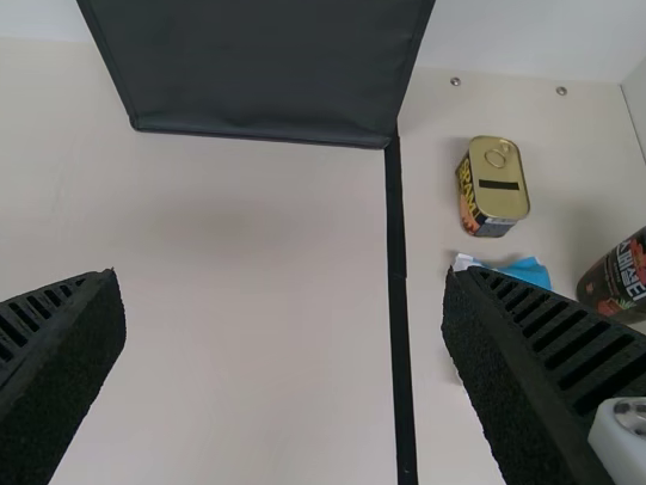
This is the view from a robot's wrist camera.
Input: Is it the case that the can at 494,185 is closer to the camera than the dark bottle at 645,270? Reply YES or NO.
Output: NO
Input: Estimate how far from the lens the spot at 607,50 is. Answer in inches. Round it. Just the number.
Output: 23
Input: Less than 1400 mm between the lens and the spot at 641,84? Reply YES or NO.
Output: YES
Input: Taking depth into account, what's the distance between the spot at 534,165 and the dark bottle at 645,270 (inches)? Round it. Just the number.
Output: 8
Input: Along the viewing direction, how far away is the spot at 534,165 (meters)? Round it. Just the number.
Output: 0.55
